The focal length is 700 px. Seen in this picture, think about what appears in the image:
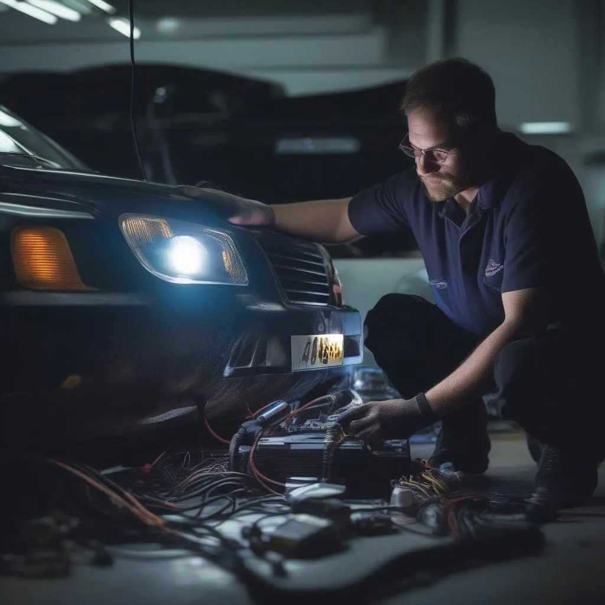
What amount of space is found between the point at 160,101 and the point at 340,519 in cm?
264

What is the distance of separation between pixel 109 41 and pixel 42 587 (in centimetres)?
332

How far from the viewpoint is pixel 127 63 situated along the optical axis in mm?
3717

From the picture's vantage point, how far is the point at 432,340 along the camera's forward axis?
7.79ft

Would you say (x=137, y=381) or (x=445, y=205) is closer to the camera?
(x=137, y=381)

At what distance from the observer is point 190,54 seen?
12.6 feet

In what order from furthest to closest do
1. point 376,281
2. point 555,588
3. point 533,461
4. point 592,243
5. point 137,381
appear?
point 376,281
point 533,461
point 592,243
point 137,381
point 555,588

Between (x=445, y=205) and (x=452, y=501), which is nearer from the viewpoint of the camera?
(x=452, y=501)

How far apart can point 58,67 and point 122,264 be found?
8.80 ft

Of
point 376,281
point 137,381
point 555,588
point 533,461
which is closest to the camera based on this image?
point 555,588

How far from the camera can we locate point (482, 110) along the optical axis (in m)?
2.02

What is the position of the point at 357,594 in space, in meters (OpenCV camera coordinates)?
(0.09, 0.50, 1.19)

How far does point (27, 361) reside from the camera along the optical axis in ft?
4.91

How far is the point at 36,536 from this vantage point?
1484 millimetres

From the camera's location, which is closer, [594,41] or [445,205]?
[445,205]

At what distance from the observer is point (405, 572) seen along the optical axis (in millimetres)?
1298

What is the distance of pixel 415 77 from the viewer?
209 centimetres

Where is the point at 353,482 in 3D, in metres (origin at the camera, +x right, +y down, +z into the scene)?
(0.13, 0.47, 1.84)

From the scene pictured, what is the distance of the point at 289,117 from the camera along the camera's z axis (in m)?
3.44

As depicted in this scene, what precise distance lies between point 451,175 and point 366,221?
0.46m

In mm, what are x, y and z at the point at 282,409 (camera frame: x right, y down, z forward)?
(-62, 328, 2141)

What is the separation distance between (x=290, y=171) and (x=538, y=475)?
6.39 ft

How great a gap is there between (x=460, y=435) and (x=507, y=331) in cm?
60
